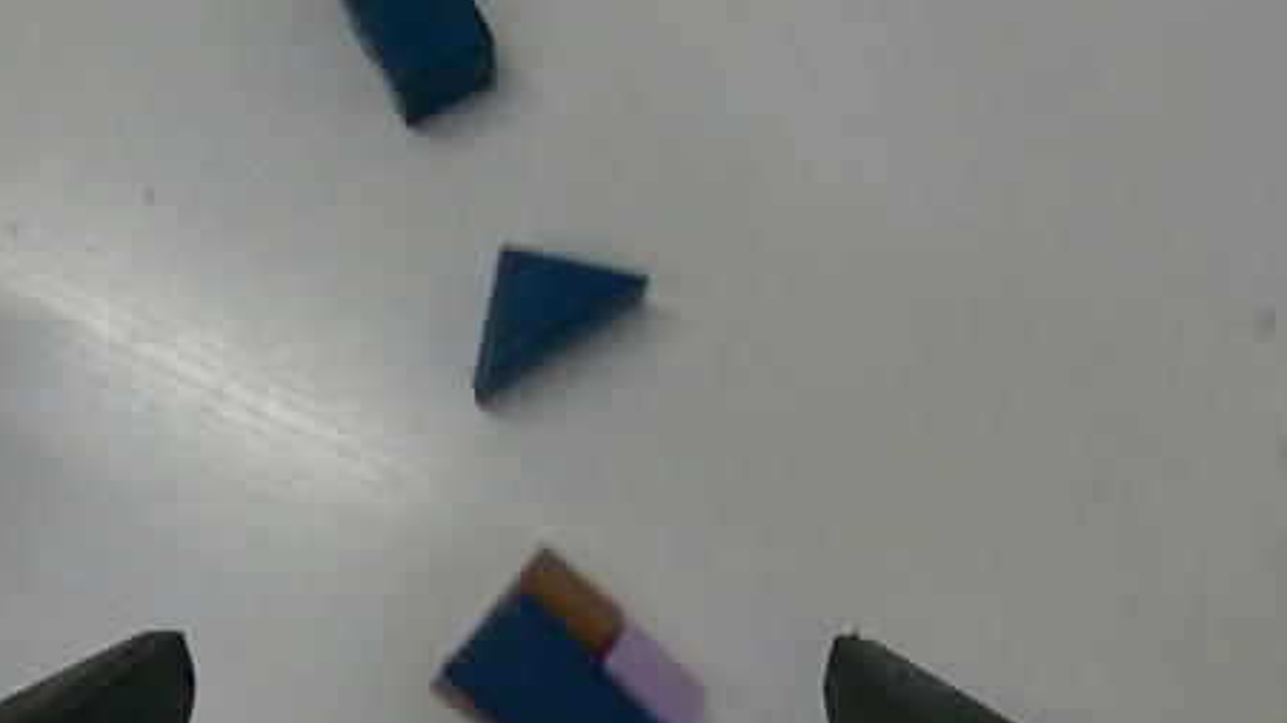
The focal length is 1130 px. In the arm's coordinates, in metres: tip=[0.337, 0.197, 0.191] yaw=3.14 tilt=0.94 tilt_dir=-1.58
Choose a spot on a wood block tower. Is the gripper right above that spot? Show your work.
Wood block tower: at (570, 684)
Going straight down, the gripper lands at: (524, 629)
Offset right in the picture ≈ 0.012 m
Offset up in the picture ≈ -0.014 m
Picture right, in the arm's axes = (cos(yaw), sin(yaw)) = (cos(3.14), sin(3.14)) = (-1.000, 0.002)
Picture up, in the arm's axes = (-sin(yaw), cos(yaw)) = (-0.002, -1.000)
Move = offset right * picture right + offset up * picture up = 0.012 * (-1.000, 0.002) + (-0.014) * (-0.002, -1.000) = (-0.012, 0.014) m
Goal = tip + move = (0.337, 0.197) + (-0.012, 0.014) = (0.325, 0.211) m
Length of the move = sqrt((-0.012)^2 + 0.014^2) = 0.018 m
Lined up (within 0.02 m)? 0.018 < 0.02, so yes
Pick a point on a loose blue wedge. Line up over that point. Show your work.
Loose blue wedge: at (547, 315)
Going straight down, the gripper lands at: (524, 629)
Offset right in the picture ≈ 0.006 m
Offset up in the picture ≈ 0.082 m
Picture right, in the arm's axes = (cos(yaw), sin(yaw)) = (cos(3.14), sin(3.14)) = (-1.000, 0.002)
Picture up, in the arm's axes = (-sin(yaw), cos(yaw)) = (-0.002, -1.000)
Move = offset right * picture right + offset up * picture up = 0.006 * (-1.000, 0.002) + 0.082 * (-0.002, -1.000) = (-0.006, -0.082) m
Goal = tip + move = (0.337, 0.197) + (-0.006, -0.082) = (0.331, 0.115) m
Length of the move = sqrt((-0.006)^2 + (-0.082)^2) = 0.082 m
Lined up before the move (within 0.02 m)? 0.082 >= 0.02, so no
